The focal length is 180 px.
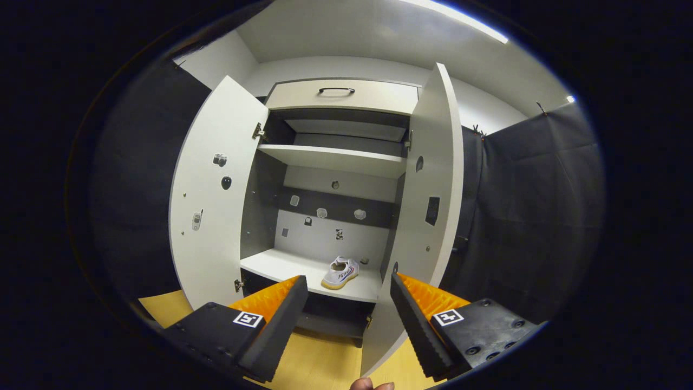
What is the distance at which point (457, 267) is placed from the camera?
0.923 m

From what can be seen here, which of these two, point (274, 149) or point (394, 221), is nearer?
point (274, 149)

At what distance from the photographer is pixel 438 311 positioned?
0.234 ft

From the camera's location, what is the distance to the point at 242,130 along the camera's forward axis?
38.5 centimetres

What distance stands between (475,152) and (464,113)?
0.409 meters

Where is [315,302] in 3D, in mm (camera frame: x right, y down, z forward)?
(-134, 489, 601)

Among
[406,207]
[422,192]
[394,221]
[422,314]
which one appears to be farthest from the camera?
[394,221]

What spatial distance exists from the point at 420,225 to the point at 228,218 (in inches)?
18.98

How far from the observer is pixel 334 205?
73.0cm

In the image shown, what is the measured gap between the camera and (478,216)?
896mm

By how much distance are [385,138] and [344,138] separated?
0.594 ft

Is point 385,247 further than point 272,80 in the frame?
No

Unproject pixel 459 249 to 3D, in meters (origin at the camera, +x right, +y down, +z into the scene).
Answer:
(0.740, 0.374, 0.930)

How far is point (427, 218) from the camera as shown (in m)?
0.227

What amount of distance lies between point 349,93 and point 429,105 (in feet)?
0.950

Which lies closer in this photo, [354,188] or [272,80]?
[354,188]

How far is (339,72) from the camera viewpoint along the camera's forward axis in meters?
1.091

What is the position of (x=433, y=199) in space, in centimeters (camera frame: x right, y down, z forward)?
(11.8, 0.0, 21.8)

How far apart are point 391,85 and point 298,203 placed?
2.125ft

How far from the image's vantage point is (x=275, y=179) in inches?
26.33

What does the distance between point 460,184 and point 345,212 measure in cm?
57.8

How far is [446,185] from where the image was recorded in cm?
18.2

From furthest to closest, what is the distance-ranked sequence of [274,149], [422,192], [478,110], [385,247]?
[478,110], [385,247], [274,149], [422,192]
